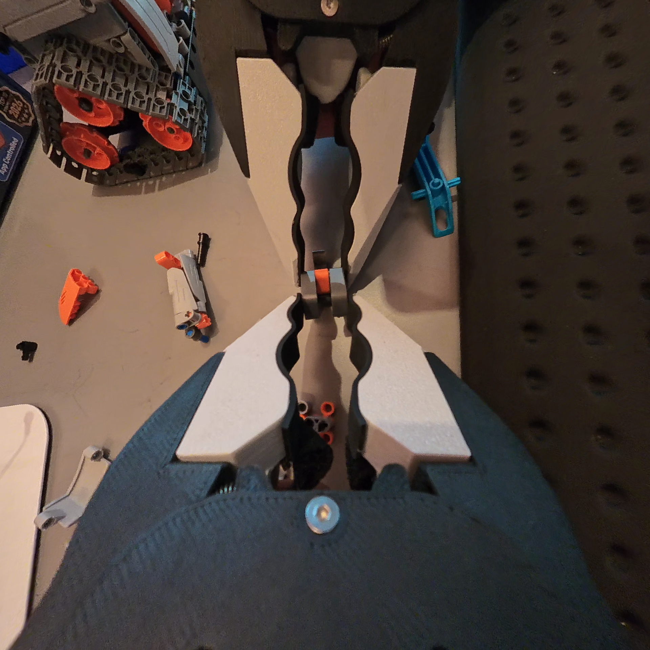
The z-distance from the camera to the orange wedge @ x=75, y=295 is 0.209m.
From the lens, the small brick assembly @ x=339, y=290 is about 0.141m away.
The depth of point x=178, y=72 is 0.192m.
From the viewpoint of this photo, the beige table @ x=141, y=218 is 0.229m away.
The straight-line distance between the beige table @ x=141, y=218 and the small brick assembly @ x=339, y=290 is 0.199m.
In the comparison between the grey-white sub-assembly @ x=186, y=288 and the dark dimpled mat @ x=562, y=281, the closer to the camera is the dark dimpled mat.
